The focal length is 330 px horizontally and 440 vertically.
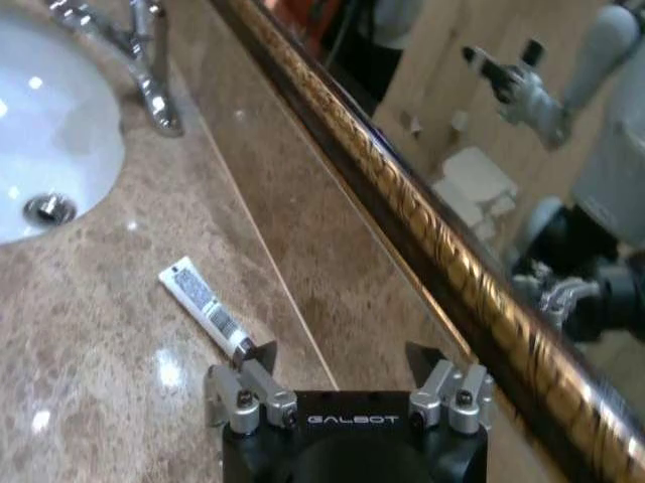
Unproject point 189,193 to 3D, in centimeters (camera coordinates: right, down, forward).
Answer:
(-17.4, -5.5, 42.5)

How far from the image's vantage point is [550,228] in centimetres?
92.8

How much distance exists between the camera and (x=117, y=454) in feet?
0.747

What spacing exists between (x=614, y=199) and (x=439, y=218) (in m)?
0.856

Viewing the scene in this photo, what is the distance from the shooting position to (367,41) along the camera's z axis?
4.678ft

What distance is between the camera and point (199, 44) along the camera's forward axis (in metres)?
0.545

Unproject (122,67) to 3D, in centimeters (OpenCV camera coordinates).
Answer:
(-33.7, -22.9, 54.3)

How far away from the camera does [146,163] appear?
0.427 metres

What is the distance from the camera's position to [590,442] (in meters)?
0.174

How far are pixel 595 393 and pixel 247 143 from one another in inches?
15.85

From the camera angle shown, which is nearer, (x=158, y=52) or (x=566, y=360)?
(x=566, y=360)

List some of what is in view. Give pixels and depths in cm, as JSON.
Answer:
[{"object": "slim white tube", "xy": [207, 309], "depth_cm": 31.0}]

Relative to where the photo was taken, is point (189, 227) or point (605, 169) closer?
point (189, 227)

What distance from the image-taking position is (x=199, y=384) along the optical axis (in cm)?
28.1

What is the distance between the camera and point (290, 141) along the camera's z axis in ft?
1.226

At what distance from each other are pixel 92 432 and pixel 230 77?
1.219 ft

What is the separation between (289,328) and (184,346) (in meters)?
0.109
